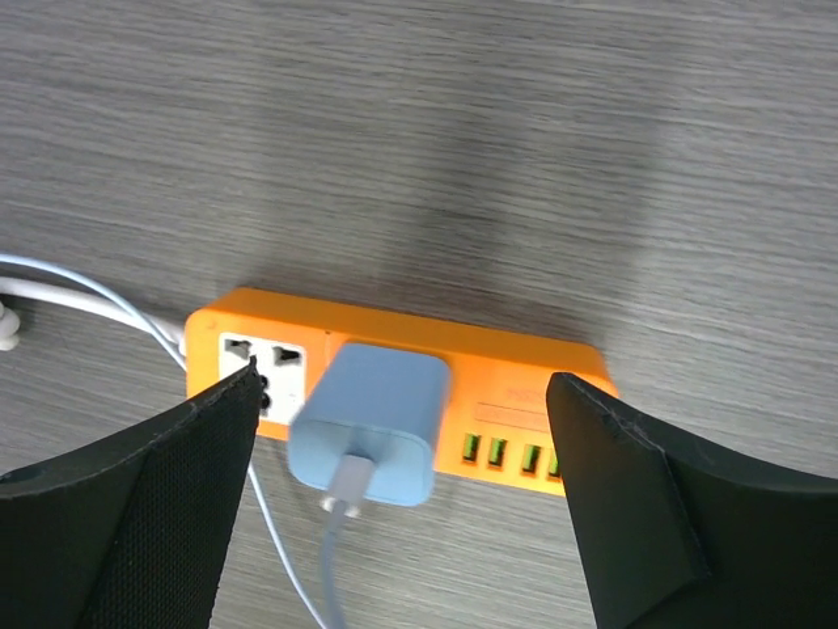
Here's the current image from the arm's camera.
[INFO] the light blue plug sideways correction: Left by 1 cm
